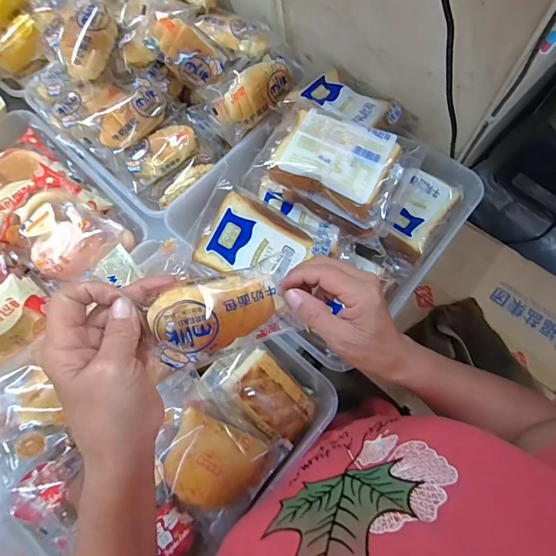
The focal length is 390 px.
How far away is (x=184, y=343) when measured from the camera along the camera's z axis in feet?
0.872

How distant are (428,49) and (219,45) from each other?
9.86 inches

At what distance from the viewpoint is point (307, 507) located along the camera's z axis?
287 millimetres

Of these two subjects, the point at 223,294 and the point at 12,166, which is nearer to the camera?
the point at 223,294

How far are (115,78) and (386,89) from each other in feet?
1.107

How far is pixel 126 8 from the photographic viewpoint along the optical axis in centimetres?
48.2

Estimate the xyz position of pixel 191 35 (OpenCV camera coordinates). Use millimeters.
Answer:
(-97, -275, 435)

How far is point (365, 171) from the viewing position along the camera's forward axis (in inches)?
14.22

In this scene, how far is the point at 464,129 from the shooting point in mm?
390

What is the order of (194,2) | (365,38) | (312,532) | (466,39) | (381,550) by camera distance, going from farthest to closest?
(194,2) → (365,38) → (466,39) → (312,532) → (381,550)

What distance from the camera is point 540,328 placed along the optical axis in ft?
1.424

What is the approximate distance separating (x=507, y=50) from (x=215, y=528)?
49.5 centimetres

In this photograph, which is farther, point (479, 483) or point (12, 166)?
point (12, 166)

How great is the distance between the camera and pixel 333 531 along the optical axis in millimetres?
253

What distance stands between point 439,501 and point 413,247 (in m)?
0.255

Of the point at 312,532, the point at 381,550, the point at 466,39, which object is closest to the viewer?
the point at 381,550

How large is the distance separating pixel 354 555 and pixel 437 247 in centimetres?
29.9

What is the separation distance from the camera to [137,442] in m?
0.245

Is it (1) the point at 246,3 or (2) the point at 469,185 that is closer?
(2) the point at 469,185

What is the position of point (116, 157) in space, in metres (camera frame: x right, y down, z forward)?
(-0.192, -0.146, 0.475)

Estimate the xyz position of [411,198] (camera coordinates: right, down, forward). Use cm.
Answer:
(15.8, -9.5, 43.9)

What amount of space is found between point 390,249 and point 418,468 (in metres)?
0.233

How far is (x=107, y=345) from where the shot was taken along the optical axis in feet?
0.818
